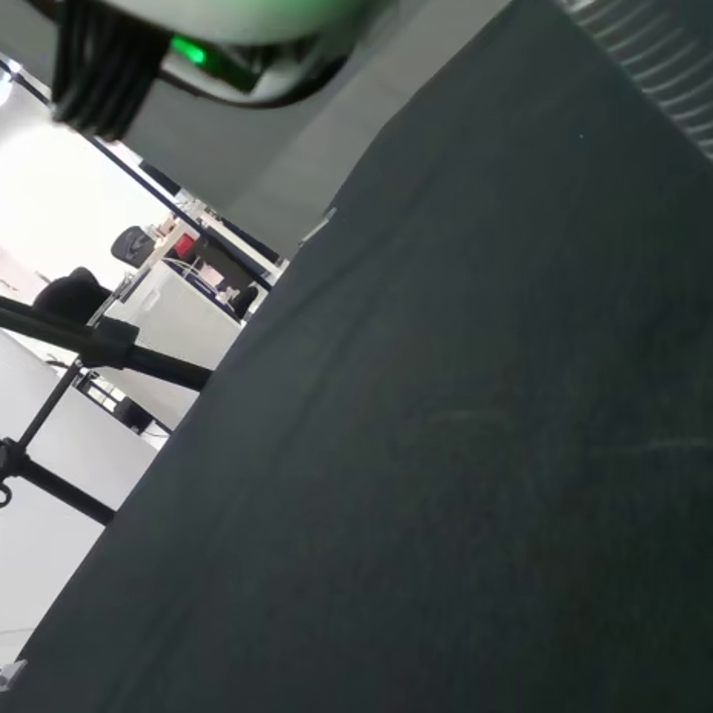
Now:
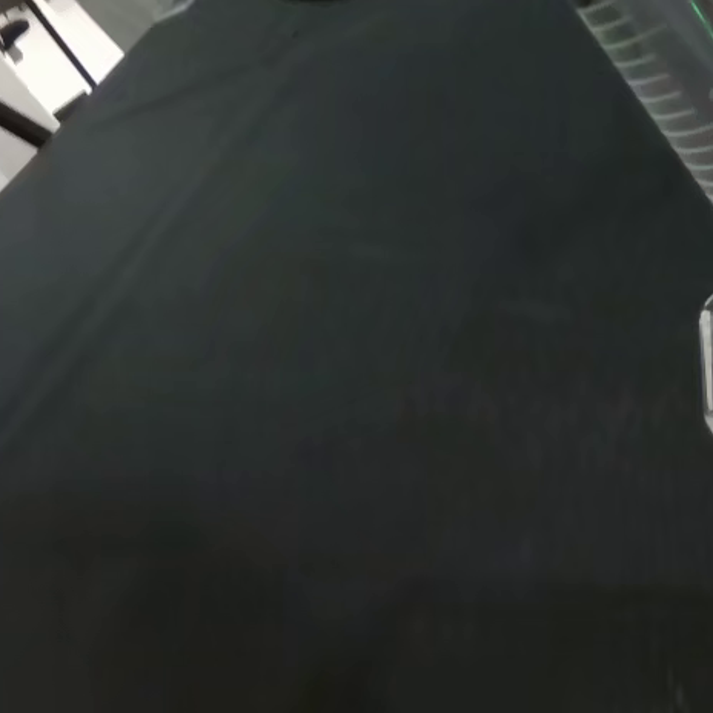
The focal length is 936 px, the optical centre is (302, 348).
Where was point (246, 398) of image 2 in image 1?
[323, 653]
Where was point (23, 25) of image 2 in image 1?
[253, 293]
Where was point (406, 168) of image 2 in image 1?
[510, 305]
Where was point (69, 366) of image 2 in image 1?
[171, 633]
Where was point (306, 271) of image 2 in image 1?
[400, 461]
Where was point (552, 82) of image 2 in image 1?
[672, 149]
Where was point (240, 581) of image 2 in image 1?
out of view
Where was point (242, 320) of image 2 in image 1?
[331, 541]
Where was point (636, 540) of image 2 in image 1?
out of view
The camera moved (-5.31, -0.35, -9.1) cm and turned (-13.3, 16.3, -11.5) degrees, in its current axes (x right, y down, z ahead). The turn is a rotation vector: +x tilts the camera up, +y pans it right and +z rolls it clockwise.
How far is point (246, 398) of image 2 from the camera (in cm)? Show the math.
In image 1: (323, 653)
Lens distortion: small
Without the rotation = (323, 653) rotated by (13.3, -16.3, 11.5) degrees = (17, 405)
Parallax in x = 17 − 246 = -229 px
Pixels from centre = 17 − 302 = -285 px
Depth = (focal length × move right − pixels from centre × move ahead) ÷ parallax = (936 × (-5.31) − (-285) × (-9.1)) ÷ (-229) = (-4970.16 − 2593.5) ÷ (-229) = -7563.66 ÷ (-229) = 33.0 cm
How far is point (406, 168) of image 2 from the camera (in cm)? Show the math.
In image 1: (510, 305)
Lens distortion: small
Without the rotation = (510, 305) rotated by (13.3, -16.3, 11.5) degrees = (270, 101)
Parallax in x = 270 − 406 = -136 px
Pixels from centre = 270 − 302 = -32 px
Depth = (focal length × move right − pixels from centre × move ahead) ÷ parallax = (936 × (-5.31) − (-32) × (-9.1)) ÷ (-136) = (-4970.16 − 291.2) ÷ (-136) = -5261.36 ÷ (-136) = 38.7 cm
